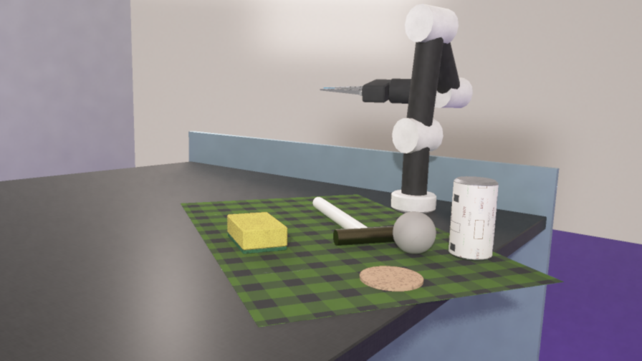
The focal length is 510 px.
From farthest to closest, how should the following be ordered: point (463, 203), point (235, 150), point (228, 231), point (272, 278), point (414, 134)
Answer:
1. point (235, 150)
2. point (414, 134)
3. point (228, 231)
4. point (463, 203)
5. point (272, 278)

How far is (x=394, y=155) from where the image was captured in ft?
4.30

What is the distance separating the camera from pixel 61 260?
72.8 cm

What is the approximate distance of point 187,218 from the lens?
0.99 meters

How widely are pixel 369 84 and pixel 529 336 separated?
695 millimetres

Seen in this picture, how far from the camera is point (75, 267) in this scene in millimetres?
701

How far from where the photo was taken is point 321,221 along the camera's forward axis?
0.99 metres

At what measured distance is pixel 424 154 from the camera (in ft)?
3.60

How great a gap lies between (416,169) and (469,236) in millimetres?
345

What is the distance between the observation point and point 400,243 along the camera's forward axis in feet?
2.59

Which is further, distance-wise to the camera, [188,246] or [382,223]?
[382,223]

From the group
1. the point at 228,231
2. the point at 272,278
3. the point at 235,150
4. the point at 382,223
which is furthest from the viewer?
the point at 235,150

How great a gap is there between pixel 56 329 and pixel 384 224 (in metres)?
0.61

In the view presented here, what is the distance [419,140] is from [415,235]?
34.3 cm

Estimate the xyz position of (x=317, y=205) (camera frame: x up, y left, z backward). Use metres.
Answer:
(-0.053, 0.008, -1.074)

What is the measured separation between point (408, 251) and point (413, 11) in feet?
1.72

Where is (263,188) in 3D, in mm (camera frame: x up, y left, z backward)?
(-20, 151, -1336)

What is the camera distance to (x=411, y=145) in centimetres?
107.7

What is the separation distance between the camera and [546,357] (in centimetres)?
240.4

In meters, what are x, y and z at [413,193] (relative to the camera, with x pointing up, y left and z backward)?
(-0.029, -0.199, -1.107)

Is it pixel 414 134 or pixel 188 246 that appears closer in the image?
pixel 188 246

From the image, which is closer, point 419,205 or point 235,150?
point 419,205

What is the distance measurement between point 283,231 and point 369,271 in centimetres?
16.1
